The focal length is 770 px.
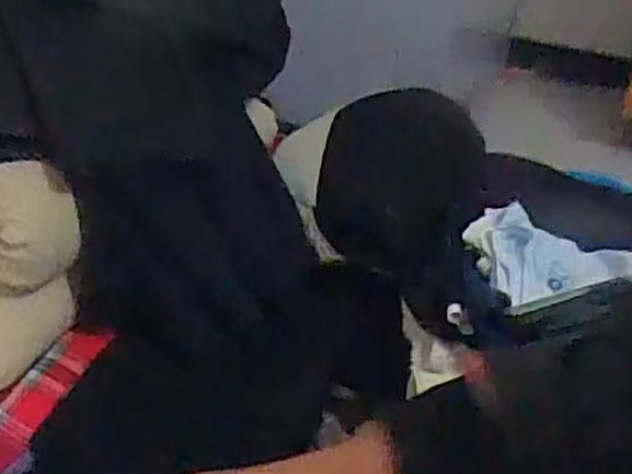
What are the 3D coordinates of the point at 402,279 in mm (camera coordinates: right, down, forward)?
(117, 58, 1049)

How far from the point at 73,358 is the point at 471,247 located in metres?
0.53

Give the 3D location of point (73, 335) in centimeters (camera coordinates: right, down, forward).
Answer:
(-31.7, 12.9, 100.8)

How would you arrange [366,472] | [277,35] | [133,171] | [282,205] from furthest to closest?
[277,35] > [282,205] > [133,171] > [366,472]

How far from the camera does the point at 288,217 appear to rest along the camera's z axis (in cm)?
102.8

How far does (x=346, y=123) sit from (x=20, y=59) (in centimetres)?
49.7

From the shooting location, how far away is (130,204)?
95.3 cm

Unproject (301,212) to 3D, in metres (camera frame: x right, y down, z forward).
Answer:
(-0.019, -0.032, 1.030)

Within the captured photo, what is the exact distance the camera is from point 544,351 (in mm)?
362

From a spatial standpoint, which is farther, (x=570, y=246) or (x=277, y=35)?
(x=277, y=35)

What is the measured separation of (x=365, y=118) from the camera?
1216mm

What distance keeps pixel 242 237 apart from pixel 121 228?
0.16 metres

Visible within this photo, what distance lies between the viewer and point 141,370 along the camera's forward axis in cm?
103.2

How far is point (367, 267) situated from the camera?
1057mm

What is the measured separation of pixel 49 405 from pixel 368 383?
1.377ft

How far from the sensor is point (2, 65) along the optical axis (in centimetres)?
98.5

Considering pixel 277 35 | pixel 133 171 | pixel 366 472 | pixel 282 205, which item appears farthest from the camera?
pixel 277 35

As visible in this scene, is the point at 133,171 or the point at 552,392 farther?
the point at 133,171

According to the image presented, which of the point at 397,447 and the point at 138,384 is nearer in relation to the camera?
the point at 397,447

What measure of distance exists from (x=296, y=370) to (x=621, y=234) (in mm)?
497

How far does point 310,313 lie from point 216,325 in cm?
12.8

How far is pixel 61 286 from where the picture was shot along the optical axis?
953mm

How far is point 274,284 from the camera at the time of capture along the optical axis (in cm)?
103.6
